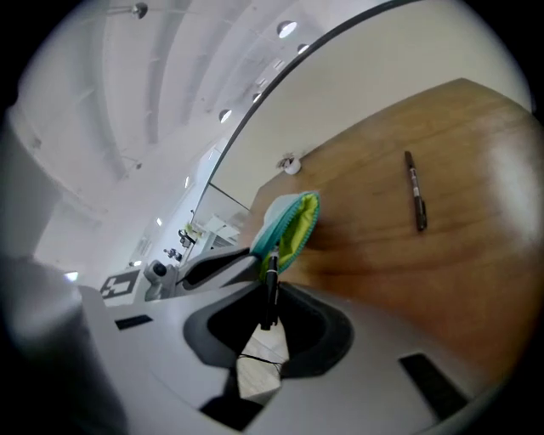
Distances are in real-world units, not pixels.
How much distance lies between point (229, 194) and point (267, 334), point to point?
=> 0.832 m
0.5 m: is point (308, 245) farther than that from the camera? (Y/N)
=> N
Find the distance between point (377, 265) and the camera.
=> 0.133 m
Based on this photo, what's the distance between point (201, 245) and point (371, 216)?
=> 1.518 m
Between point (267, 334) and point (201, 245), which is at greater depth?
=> Point (201, 245)
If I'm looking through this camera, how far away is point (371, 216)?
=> 0.173 m
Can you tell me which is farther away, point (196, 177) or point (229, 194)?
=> Point (196, 177)
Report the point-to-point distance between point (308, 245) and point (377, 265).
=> 0.130 m
